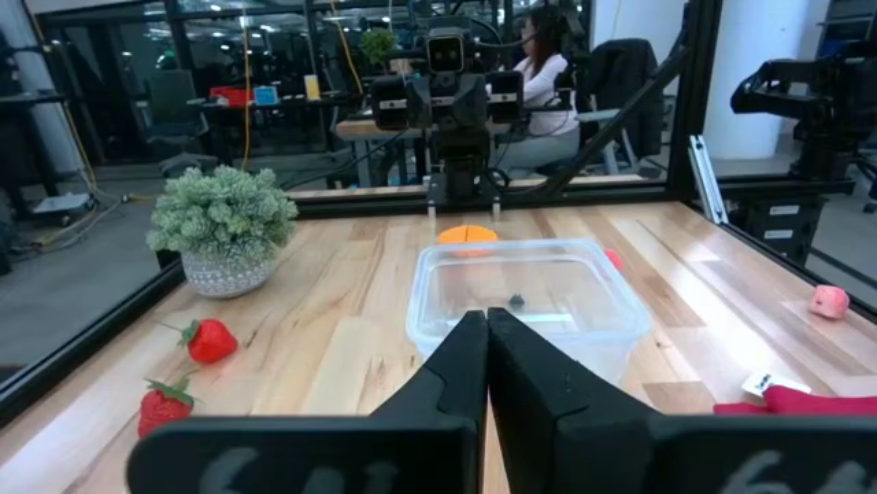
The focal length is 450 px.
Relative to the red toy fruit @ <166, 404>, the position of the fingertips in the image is higher.
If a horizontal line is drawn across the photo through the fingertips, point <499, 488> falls below it.
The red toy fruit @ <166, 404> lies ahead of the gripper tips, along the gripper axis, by 16.1 cm.
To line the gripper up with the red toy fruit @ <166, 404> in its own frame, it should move 20.8 cm to the left and 15.4 cm down.
